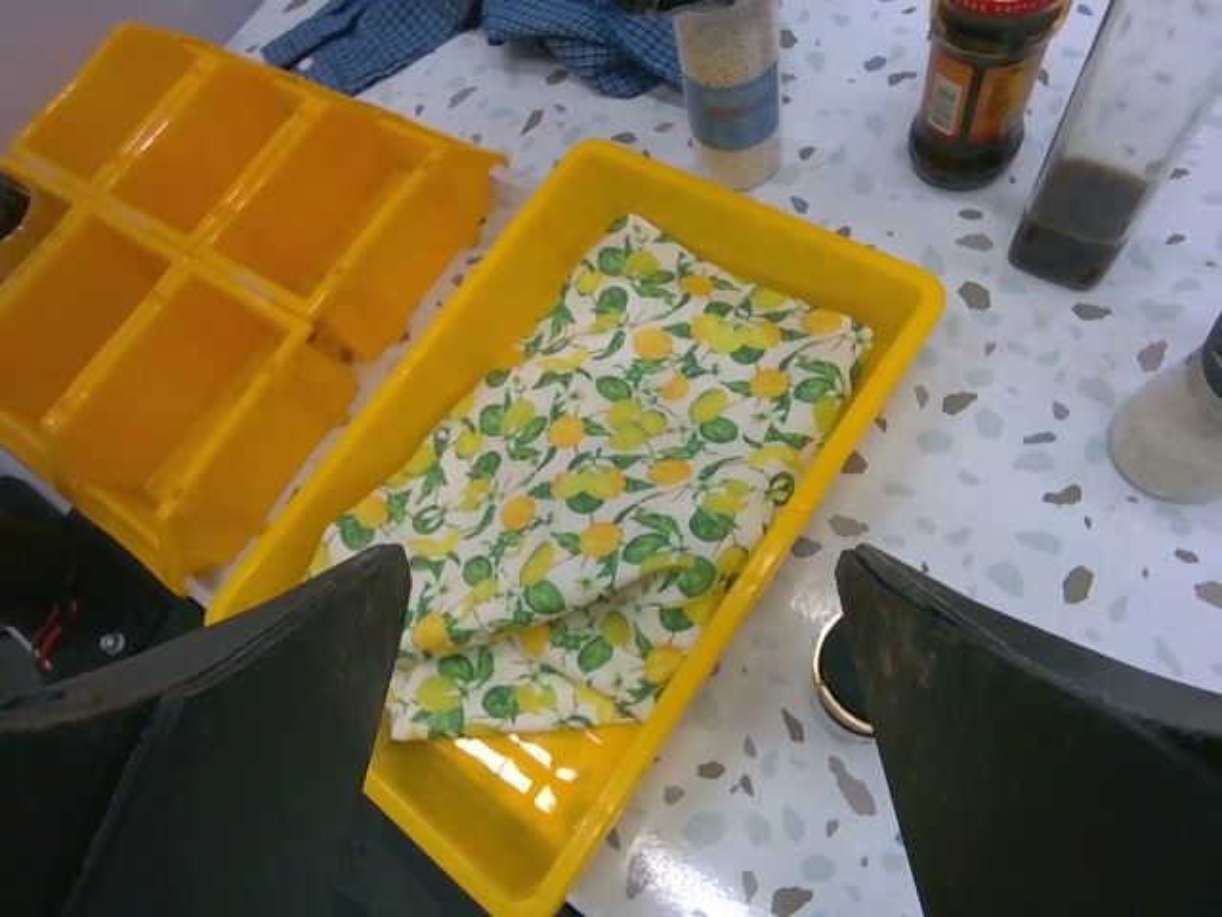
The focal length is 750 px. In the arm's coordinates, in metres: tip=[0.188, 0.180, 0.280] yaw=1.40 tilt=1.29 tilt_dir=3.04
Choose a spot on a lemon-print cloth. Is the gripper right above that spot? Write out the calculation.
Lemon-print cloth: pixel (583, 511)
Where the gripper would land: (742, 704)
Offset right in the image ~ -0.072 m
Offset up in the image ~ 0.091 m
Image right, in the arm's axes = (cos(yaw), sin(yaw)) = (cos(1.40), sin(1.40)) = (0.170, 0.985)
Image up, in the arm's axes = (-sin(yaw), cos(yaw)) = (-0.985, 0.170)
Move = offset right * image right + offset up * image up = -0.072 * (0.170, 0.985) + 0.091 * (-0.985, 0.170) = (-0.102, -0.055) m
Target = tip + move = (0.188, 0.180) + (-0.102, -0.055) = (0.086, 0.125) m
Length of the move = sqrt((-0.102)**2 + (-0.055)**2) = 0.116 m
Lined up (within 0.02 m)? 0.116 >= 0.02, so no
